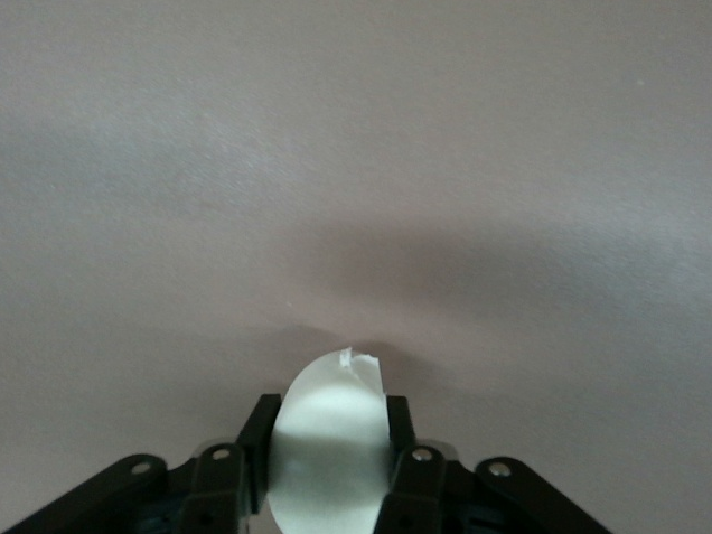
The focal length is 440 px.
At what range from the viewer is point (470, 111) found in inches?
6.49

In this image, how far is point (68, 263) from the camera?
0.177 metres

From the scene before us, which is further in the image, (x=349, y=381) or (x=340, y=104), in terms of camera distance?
(x=340, y=104)

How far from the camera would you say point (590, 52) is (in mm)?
161

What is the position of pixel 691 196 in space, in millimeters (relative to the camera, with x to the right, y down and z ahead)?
(130, -27, 166)

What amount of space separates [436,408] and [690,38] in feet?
0.558

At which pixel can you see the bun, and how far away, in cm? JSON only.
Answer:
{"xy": [329, 447], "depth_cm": 13.5}

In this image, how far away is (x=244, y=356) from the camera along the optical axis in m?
0.180

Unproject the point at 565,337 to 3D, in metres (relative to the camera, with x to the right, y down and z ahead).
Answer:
(0.085, 0.029, 0.175)

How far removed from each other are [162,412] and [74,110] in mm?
127

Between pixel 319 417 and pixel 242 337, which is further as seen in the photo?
pixel 242 337

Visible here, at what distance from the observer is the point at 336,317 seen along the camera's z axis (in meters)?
0.177

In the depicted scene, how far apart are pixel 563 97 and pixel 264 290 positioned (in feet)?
0.451

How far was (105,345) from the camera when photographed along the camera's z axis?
7.14 inches

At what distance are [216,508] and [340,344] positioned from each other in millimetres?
93

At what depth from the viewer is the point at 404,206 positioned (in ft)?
0.558

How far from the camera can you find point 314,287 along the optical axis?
175mm
